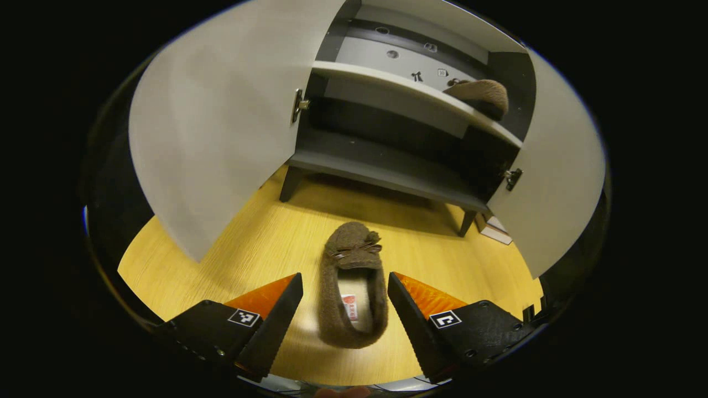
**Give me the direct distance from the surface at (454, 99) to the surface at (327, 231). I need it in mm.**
376 millimetres

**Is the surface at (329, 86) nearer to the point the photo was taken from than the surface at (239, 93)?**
no

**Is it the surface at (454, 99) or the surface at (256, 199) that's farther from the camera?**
the surface at (256, 199)

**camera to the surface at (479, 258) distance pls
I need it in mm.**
351 millimetres

